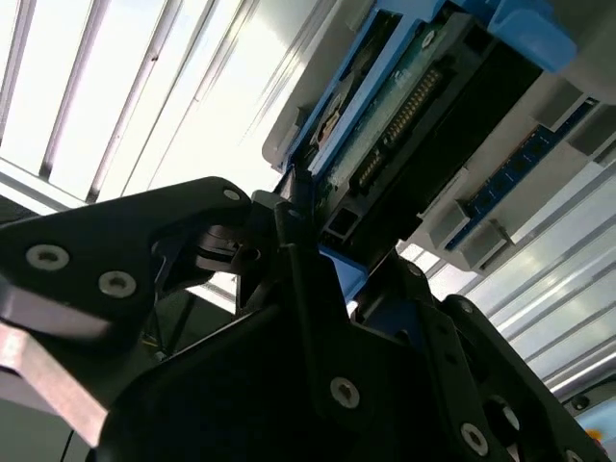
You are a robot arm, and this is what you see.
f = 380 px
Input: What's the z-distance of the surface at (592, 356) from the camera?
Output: 384 millimetres.
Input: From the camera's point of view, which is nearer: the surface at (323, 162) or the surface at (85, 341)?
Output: The surface at (85, 341).
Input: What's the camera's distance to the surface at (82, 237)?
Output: 75 millimetres.
